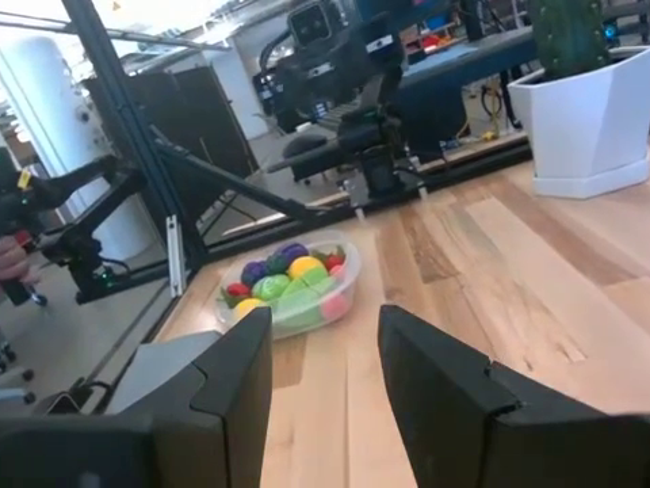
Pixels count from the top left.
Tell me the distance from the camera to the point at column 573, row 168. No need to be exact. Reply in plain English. Roughly 54 cm from the viewpoint.
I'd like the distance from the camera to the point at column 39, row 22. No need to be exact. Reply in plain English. That's 328 cm.
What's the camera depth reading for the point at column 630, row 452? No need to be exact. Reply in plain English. 4 cm or so.
